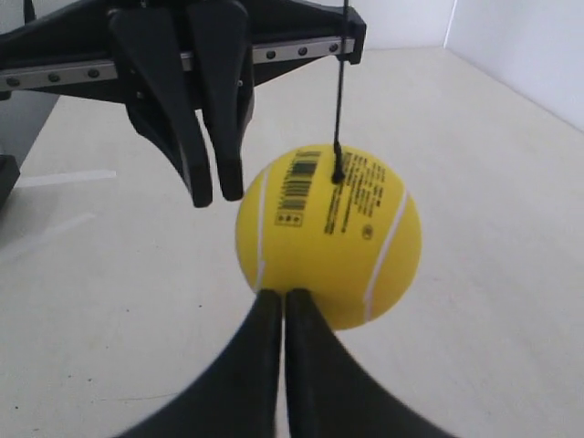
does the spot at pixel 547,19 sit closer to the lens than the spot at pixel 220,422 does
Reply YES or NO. NO
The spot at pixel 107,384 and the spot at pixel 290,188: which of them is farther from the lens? spot at pixel 107,384
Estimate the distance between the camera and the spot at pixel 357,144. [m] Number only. 0.560
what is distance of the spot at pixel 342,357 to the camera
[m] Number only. 0.083
